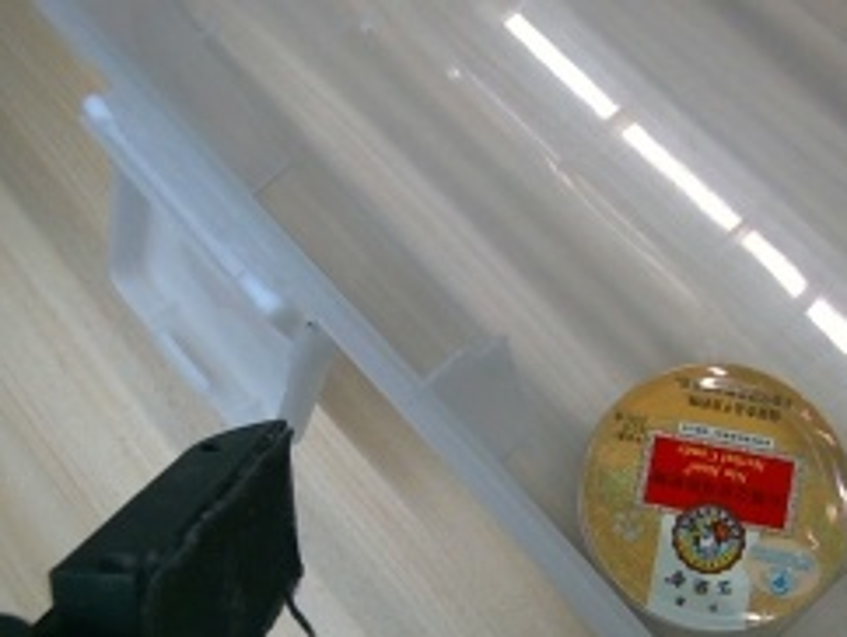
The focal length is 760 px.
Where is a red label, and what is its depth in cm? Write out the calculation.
Pixel: (701, 474)
Edges: (650, 468), (787, 495)
Span in pixels = sqrt((787 - 650)^2 + (495 - 468)^2) = 140 px
True span: about 3.5 cm
Distance = focal length * true span / span in pixels = 760 * 3.5 / 140 = 19.0 cm
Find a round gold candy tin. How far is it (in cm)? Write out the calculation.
Pixel: (719, 516)
Edges: (715, 365), (715, 631)
Span in pixels = 631 - 365 = 266 px
True span: about 6.8 cm
Distance = focal length * true span / span in pixels = 760 * 6.8 / 266 = 19.4 cm
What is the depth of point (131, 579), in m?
0.06
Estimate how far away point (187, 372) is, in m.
0.18
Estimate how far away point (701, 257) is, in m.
0.24
